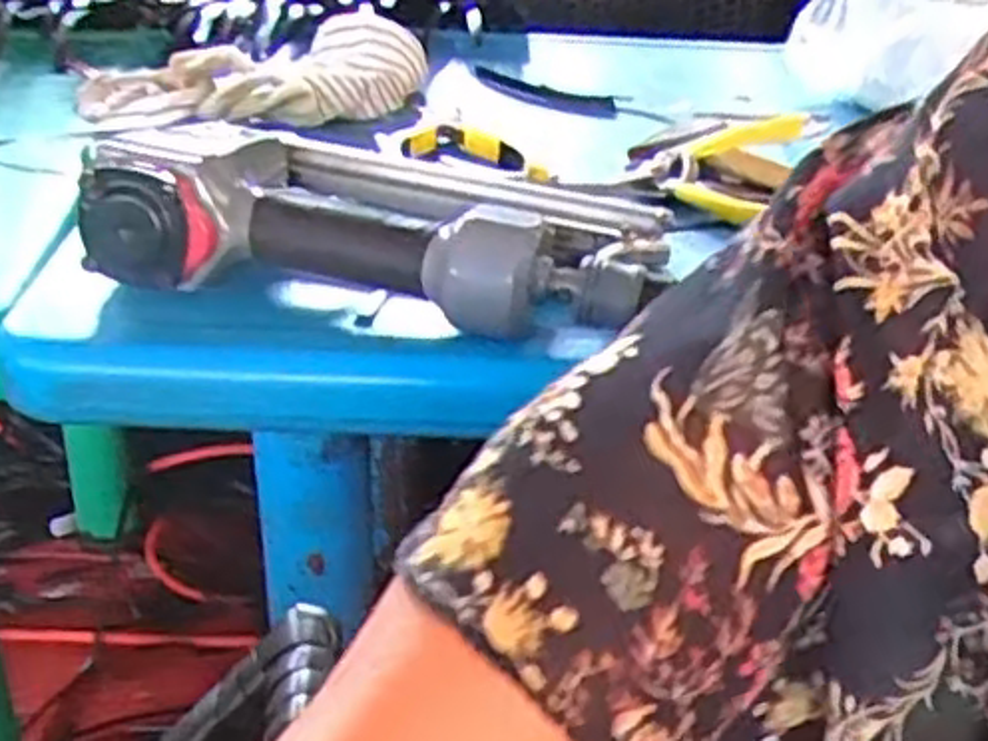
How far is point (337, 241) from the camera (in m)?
0.483
